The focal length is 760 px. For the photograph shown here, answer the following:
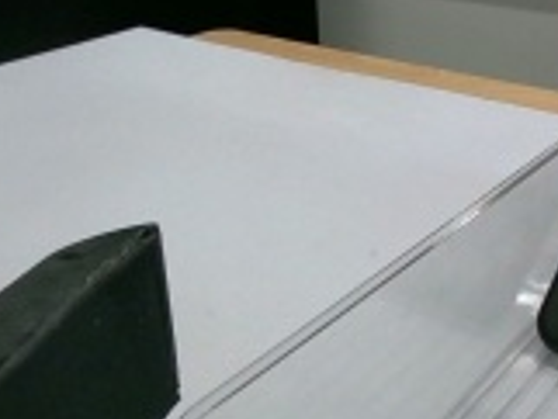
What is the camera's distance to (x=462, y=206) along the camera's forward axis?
38.8cm

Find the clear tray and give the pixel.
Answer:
(417, 309)

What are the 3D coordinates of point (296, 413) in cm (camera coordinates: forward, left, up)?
(19.4, -0.5, -5.2)

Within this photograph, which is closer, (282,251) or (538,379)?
(538,379)

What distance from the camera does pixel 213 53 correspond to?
692 millimetres

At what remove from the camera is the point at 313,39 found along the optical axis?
5.663ft

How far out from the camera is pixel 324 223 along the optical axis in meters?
0.392

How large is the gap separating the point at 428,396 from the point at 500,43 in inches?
60.63

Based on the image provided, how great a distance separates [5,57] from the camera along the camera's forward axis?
1.598m

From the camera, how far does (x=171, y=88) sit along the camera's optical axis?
616 millimetres

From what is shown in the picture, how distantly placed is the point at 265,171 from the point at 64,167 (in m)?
0.125

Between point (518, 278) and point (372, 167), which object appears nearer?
point (518, 278)

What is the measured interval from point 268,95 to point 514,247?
1.130 feet

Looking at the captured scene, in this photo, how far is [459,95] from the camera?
0.536 metres

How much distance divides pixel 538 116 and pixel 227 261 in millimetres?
246

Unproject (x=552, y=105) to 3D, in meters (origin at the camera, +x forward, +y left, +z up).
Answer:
(0.554, -0.210, 0.081)

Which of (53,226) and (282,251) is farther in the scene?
(53,226)

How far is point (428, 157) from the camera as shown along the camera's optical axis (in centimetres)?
45.0
